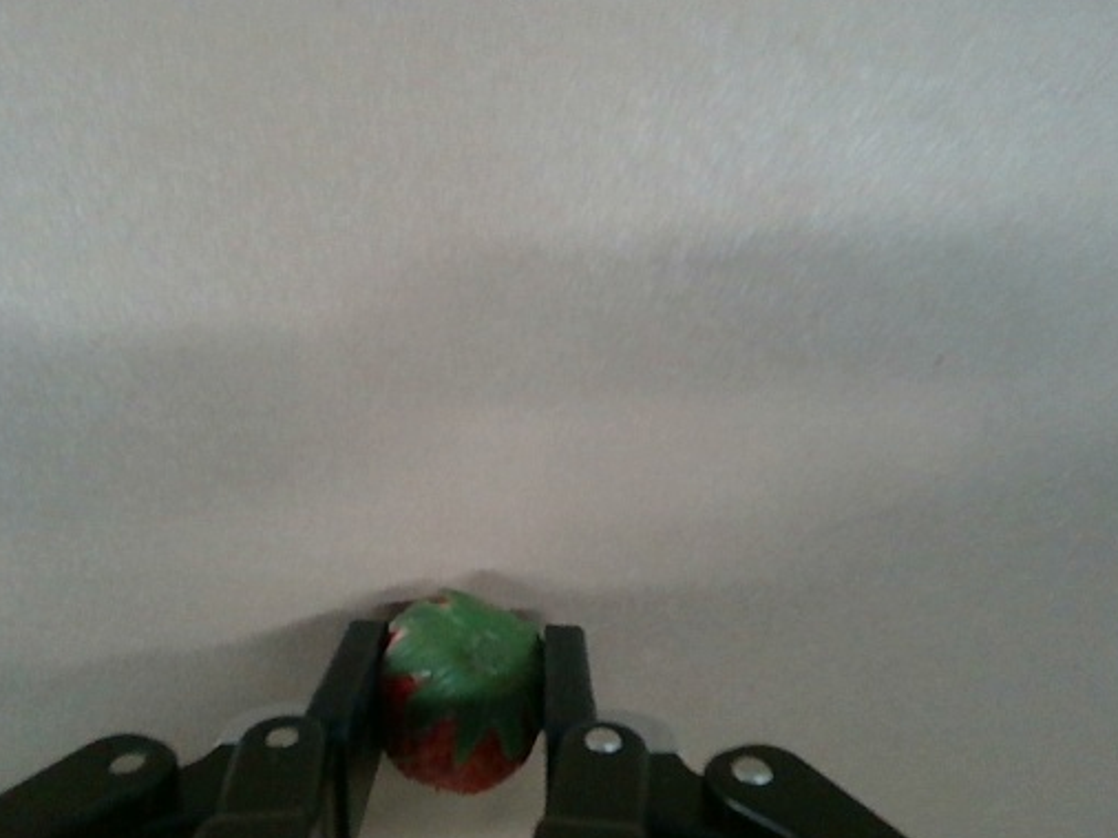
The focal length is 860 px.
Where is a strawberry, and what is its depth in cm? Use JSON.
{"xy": [460, 684], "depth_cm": 14.0}
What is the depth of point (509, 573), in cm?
16.5
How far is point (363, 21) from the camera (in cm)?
15.0
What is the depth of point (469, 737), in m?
0.139
